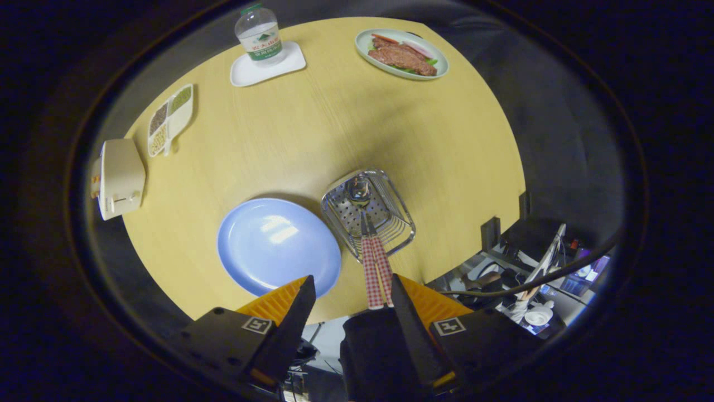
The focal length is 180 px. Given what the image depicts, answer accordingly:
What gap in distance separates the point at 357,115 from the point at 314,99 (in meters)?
0.081

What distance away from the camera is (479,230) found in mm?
351

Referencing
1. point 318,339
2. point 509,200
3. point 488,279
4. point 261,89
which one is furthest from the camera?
point 318,339

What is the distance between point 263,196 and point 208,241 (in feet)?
0.517

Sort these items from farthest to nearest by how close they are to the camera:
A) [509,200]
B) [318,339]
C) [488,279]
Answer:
[318,339] → [488,279] → [509,200]

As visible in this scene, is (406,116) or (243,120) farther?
(406,116)

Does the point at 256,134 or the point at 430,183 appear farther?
the point at 430,183

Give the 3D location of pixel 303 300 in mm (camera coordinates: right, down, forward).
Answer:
(-39, 73, 108)

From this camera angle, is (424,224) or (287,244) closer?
(287,244)

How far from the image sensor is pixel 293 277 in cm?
28.5

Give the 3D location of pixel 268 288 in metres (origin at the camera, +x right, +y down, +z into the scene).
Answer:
(-0.167, 0.165, 0.273)

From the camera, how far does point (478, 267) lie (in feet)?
4.089

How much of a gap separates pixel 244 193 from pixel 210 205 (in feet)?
0.257

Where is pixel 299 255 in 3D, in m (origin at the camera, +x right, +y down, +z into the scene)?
(-0.101, 0.089, 0.282)

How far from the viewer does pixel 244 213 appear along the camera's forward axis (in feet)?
0.799

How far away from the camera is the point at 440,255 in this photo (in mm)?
339

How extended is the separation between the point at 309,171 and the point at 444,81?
1.222ft

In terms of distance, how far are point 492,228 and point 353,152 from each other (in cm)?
35.7

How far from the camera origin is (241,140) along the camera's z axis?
232 millimetres

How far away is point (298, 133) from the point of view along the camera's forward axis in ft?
0.827

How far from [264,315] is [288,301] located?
2.2cm

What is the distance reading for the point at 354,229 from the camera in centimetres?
28.5

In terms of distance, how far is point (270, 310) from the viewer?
82 mm
